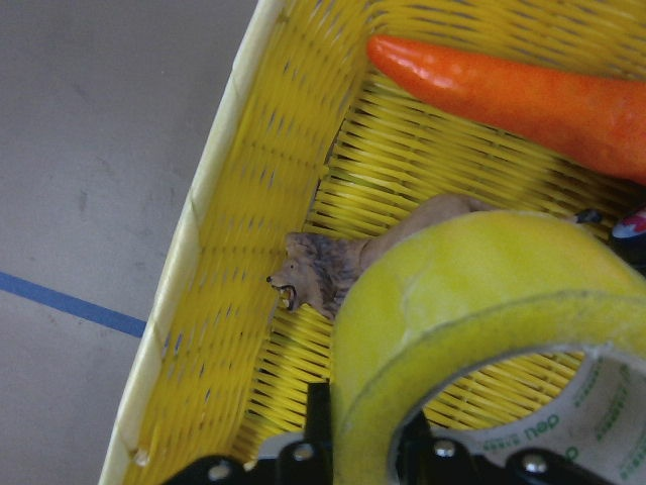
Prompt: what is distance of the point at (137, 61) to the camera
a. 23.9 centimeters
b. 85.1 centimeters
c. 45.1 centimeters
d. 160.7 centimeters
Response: a.

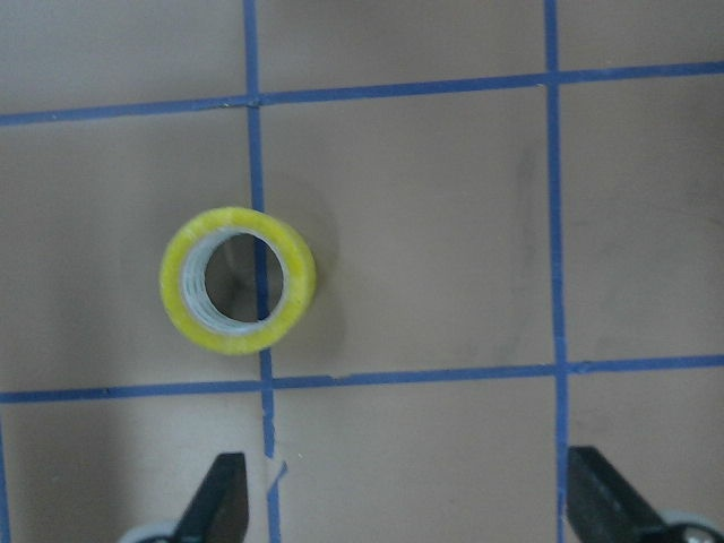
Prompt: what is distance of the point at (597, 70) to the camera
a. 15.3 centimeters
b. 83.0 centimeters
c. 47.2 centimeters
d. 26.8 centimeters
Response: c.

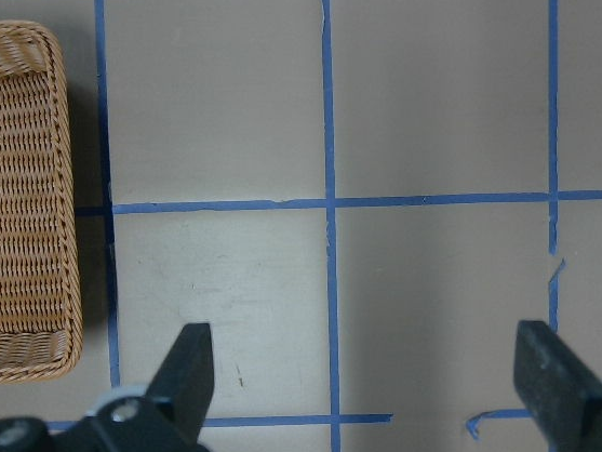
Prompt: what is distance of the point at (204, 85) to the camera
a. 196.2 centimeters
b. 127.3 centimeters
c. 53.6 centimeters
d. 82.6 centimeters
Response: c.

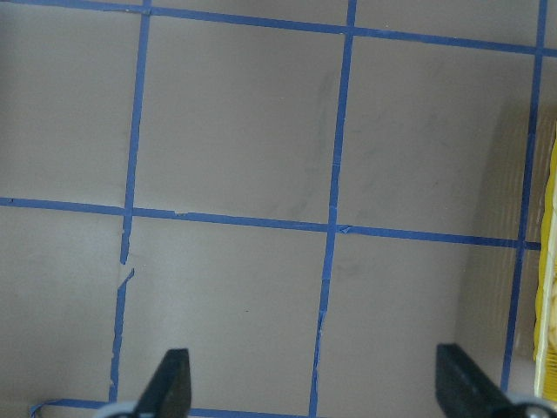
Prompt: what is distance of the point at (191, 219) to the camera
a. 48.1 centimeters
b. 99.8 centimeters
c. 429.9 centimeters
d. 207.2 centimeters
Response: a.

